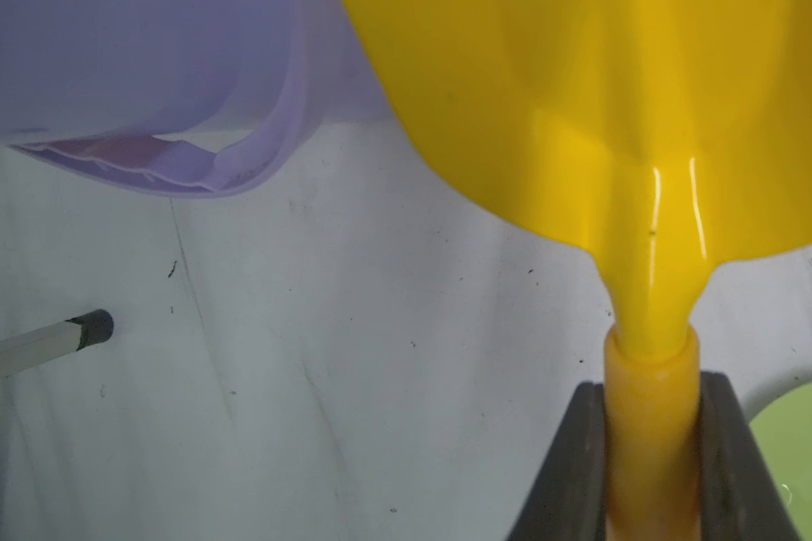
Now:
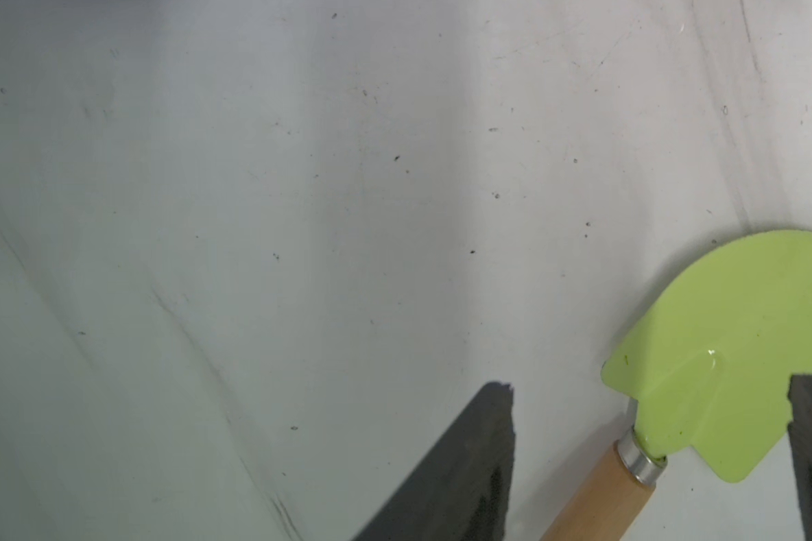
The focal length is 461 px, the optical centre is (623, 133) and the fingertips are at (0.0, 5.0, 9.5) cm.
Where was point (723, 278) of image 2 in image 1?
[805, 414]
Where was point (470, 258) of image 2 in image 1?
[578, 367]
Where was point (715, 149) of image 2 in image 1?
[802, 295]
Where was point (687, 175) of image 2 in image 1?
[776, 315]
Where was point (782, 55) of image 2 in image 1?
out of view
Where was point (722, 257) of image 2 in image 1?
[804, 395]
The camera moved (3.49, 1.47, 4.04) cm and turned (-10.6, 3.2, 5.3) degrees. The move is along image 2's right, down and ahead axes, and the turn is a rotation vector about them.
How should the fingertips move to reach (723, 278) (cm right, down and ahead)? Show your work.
Match in image 1: (805, 414)
Lens distortion: small
With the camera's turn undone = (805, 414) rotated by (10.6, -3.2, -5.3) degrees = (781, 289)
Shift in x = 781 - 723 = 58 px
Pixels from centre = 781 - 623 = 158 px
Depth = (focal length * move right - pixels from centre * move ahead) / shift = (461 * 3.49 - 158 * 4.04) / 58 = (1608.89 - 638.32) / 58 = 970.57 / 58 = 16.7 cm
Right of the camera: about 3.6 cm
Down from the camera: about 4.9 cm
Offset = (right, down, depth) - fingertips = (3.6, 4.9, 16.7) - (0.0, 5.0, 9.5) = (3.6, -0.1, 7.2) cm
If I closed now, would that point be between the fingertips? no
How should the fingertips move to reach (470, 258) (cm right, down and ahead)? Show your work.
Match in image 1: (578, 367)
Lens distortion: small
With the camera's turn undone = (578, 367) rotated by (10.6, -3.2, -5.3) degrees = (573, 273)
Shift in x = 573 - 470 = 103 px
Pixels from centre = 573 - 623 = -50 px
Depth = (focal length * move right - pixels from centre * move ahead) / shift = (461 * 3.49 - (-50) * 4.04) / 103 = (1608.89 - (-202)) / 103 = 1810.89 / 103 = 17.6 cm
Right of the camera: about -5.9 cm
Down from the camera: about 4.5 cm
Offset = (right, down, depth) - fingertips = (-5.9, 4.5, 17.6) - (0.0, 5.0, 9.5) = (-5.9, -0.5, 8.1) cm
If I closed now, would that point be between the fingertips? no
